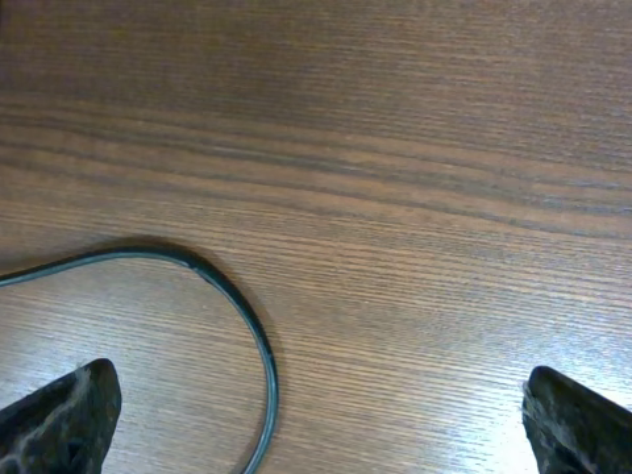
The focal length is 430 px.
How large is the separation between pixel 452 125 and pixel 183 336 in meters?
0.161

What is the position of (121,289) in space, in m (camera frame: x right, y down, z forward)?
(-0.097, 0.026, 0.216)

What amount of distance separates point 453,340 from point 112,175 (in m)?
0.180

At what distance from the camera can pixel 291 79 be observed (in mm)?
191

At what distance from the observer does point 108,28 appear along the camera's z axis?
0.664ft

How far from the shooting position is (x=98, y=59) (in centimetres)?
20.5

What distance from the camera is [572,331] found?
18.2cm

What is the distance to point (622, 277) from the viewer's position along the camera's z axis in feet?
0.579

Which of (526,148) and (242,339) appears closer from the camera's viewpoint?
(526,148)

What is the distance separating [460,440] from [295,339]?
0.089 meters

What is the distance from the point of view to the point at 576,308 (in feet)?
0.594

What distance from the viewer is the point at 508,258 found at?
0.183 meters

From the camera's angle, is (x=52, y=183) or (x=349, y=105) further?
(x=52, y=183)

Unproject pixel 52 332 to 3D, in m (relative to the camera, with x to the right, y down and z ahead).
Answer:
(-0.138, 0.050, 0.225)

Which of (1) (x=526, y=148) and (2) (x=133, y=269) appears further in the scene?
(2) (x=133, y=269)

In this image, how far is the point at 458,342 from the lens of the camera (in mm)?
191

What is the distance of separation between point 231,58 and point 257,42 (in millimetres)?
14
